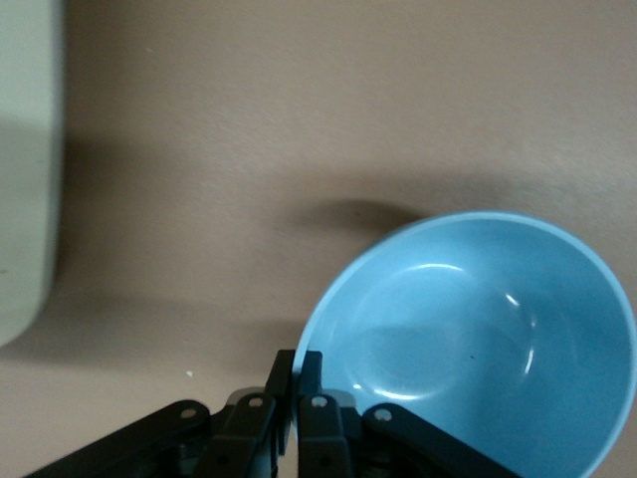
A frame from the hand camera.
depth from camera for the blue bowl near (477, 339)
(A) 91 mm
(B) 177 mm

(B) 177 mm

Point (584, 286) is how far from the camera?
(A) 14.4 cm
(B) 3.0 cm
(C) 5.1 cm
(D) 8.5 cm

(A) 14.4 cm

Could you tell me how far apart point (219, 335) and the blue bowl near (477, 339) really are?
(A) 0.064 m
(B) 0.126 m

(B) 0.126 m

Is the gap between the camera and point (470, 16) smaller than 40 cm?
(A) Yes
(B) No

(A) Yes

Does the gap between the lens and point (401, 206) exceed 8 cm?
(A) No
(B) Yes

(B) Yes

